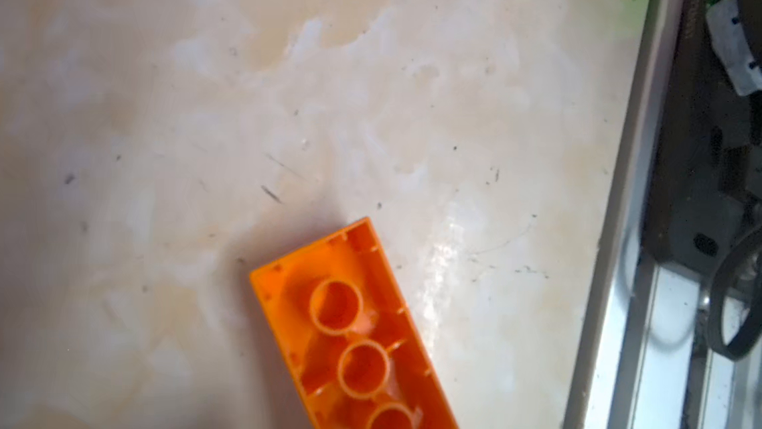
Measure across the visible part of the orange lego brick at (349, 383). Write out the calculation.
True size ≈ 3.2 cm
Edge pixels: (303, 403), (424, 351)
Size in pixels = √((424 - 303)² + (403 - 351)²) = 132 px
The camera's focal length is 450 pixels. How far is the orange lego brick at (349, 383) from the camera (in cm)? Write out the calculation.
Depth = focal length × true size / size in pixels = 450 × 3.2 / 132 = 10.9 cm
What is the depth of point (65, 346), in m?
0.111
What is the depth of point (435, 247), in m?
0.141
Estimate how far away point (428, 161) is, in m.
0.145
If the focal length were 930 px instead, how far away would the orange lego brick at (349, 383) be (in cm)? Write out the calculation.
Depth = focal length × true size / size in pixels = 930 × 3.2 / 132 = 22.5 cm
